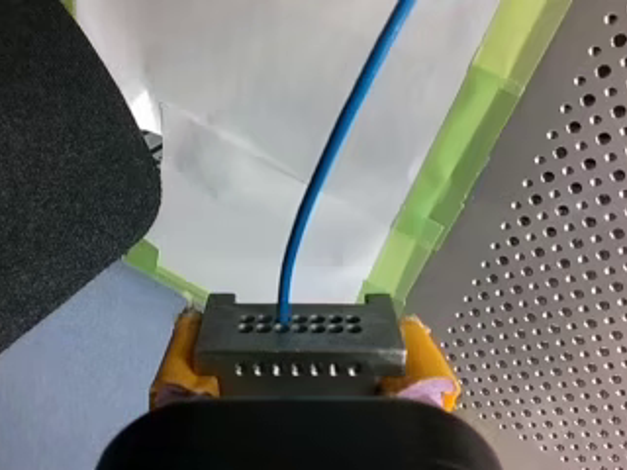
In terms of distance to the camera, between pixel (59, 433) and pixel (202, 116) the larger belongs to pixel (59, 433).
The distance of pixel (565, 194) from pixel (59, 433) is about 77.8 centimeters.
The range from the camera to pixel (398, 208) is 50.5 centimeters.
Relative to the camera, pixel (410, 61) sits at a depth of 44.5 centimeters.
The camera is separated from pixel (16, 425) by 88.4 centimeters.
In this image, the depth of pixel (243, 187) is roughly 58.9 centimeters.
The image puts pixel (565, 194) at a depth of 43.5 centimeters.
